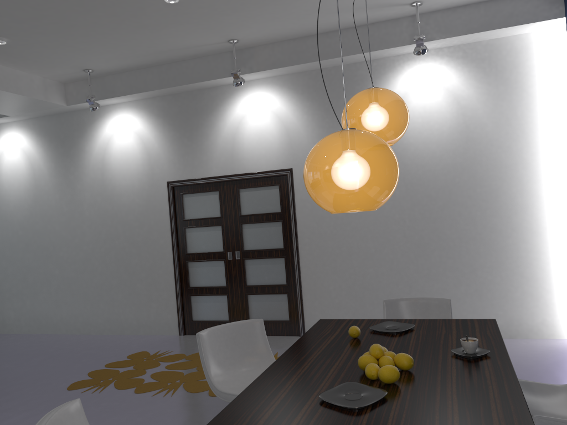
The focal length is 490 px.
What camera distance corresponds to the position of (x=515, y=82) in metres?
5.16

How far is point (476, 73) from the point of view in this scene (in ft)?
17.3

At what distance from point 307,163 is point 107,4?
3.46 meters

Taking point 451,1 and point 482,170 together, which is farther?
point 482,170

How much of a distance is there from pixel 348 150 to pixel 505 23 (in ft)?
13.5

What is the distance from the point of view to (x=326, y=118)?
5820 mm

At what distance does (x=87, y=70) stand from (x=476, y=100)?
4634 mm

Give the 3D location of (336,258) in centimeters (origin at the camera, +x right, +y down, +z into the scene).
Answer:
(63, 55, 583)

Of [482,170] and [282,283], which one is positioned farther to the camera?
[282,283]

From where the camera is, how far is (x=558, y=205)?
16.6ft

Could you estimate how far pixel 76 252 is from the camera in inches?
278

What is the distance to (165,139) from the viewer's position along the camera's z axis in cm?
653

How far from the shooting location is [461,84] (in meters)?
5.33

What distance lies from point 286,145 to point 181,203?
1.63m

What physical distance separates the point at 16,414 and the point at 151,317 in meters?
2.56

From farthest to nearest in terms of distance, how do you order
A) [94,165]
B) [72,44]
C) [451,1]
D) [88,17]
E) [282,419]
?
[94,165]
[72,44]
[451,1]
[88,17]
[282,419]

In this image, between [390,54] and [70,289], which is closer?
[390,54]

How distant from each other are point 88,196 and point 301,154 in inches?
125

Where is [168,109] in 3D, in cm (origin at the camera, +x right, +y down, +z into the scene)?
(-152, -137, 651)

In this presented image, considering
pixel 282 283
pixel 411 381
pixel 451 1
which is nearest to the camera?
pixel 411 381

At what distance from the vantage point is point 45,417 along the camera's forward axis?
77.3 inches

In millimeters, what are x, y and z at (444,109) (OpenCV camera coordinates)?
(1766, -1128, 5392)

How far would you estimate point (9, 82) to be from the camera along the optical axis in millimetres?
5810
